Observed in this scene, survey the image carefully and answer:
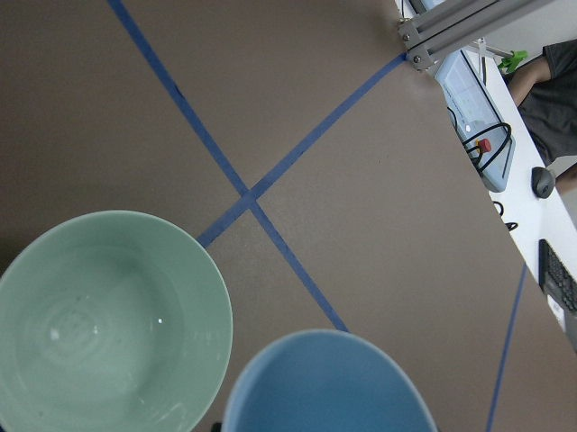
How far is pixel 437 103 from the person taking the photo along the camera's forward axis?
23.51 inches

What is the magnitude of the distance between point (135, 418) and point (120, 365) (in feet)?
0.10

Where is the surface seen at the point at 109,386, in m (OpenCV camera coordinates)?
(-0.098, 0.095, 0.228)

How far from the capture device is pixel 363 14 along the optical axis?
513 millimetres

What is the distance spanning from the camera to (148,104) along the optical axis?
0.29 m

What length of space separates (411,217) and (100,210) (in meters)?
0.34

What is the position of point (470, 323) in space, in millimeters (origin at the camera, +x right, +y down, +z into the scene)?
(225, 135, 515)

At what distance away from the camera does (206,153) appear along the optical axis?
312 millimetres

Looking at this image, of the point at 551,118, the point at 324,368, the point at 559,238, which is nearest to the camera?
the point at 324,368

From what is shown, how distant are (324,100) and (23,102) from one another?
270mm

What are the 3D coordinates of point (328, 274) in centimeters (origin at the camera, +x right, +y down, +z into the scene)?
(3.5, 5.4, 36.9)

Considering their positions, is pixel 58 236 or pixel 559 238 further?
pixel 559 238

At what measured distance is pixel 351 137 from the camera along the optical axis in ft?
1.44

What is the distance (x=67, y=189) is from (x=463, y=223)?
492 millimetres

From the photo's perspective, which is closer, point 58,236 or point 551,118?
point 58,236

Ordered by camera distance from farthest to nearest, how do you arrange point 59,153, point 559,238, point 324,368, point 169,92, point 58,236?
point 559,238 > point 169,92 > point 59,153 > point 58,236 > point 324,368

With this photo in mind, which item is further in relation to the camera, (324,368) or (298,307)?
(298,307)

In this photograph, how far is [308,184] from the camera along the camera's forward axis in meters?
0.38

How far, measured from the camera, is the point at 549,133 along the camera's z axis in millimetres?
1591

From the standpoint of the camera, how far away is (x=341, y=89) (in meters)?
0.45

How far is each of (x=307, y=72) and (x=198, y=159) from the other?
172 millimetres

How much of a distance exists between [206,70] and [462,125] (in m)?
0.65

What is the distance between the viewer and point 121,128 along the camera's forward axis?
0.27 m
